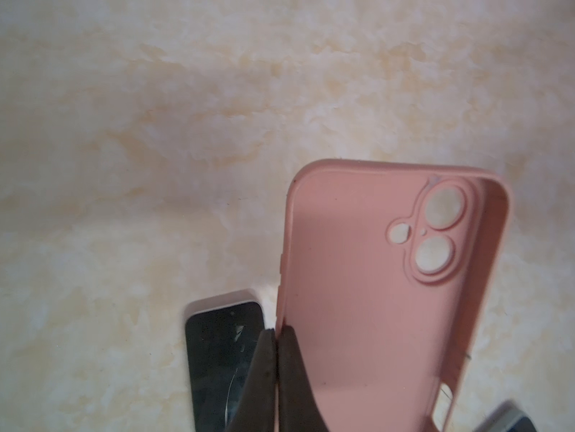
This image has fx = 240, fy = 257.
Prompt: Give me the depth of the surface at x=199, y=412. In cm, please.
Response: The surface at x=199, y=412 sits about 20.6 cm away.

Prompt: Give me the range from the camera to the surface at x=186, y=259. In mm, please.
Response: It's about 227 mm away.

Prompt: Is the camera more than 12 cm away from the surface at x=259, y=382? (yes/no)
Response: No.

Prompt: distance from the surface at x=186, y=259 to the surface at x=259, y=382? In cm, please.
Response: Close to 18.3 cm.

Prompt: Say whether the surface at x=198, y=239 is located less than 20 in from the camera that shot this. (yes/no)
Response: Yes.

